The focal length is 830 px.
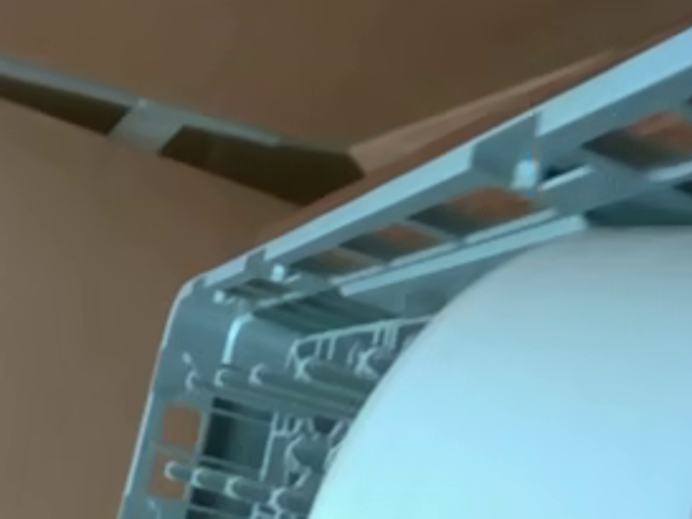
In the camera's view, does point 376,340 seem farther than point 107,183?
No

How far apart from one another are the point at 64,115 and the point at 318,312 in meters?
0.417

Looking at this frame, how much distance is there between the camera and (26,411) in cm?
66.0

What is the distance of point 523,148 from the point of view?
9.56 inches

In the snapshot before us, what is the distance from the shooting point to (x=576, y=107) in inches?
8.46

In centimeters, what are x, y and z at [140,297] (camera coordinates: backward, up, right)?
(-72.4, -3.4, -18.5)

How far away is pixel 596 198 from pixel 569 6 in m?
0.152

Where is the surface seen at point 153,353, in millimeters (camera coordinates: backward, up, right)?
(-718, -84, -173)

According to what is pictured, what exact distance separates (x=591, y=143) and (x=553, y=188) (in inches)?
1.05

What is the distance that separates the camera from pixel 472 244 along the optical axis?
311 mm

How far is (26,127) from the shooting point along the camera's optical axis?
2.324 feet

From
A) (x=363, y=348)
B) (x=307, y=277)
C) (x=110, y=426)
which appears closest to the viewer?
(x=307, y=277)

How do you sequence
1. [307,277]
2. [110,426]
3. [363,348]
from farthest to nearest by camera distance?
1. [110,426]
2. [363,348]
3. [307,277]

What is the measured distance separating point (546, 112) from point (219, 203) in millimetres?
578

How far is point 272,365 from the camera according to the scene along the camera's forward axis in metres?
0.525

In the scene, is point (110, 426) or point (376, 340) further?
point (110, 426)

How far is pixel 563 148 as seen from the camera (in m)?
0.229

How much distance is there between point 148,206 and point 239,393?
12.35 inches

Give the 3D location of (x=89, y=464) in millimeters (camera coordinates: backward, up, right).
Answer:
(-674, -176, -220)

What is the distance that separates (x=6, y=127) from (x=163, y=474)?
0.369 metres

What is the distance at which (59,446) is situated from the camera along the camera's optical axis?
0.666 metres

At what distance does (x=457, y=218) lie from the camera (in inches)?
11.57
